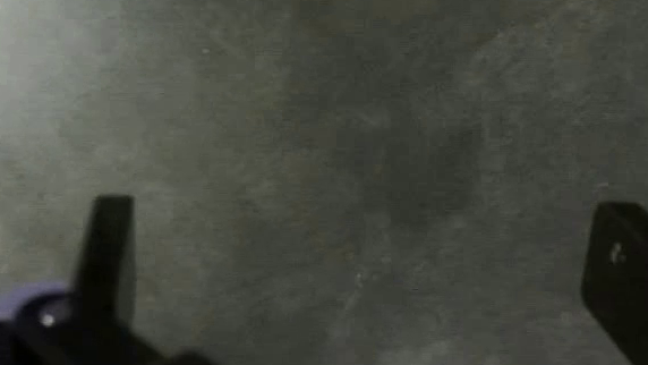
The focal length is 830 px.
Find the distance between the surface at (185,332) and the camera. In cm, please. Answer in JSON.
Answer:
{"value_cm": 34.4}
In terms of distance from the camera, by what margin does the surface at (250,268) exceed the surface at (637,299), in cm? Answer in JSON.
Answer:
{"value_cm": 17.9}
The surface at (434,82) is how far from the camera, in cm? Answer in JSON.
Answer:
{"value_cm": 30.1}
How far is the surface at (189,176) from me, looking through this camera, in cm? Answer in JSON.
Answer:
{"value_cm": 30.9}
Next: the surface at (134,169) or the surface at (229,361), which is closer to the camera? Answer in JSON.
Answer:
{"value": "surface at (134,169)"}
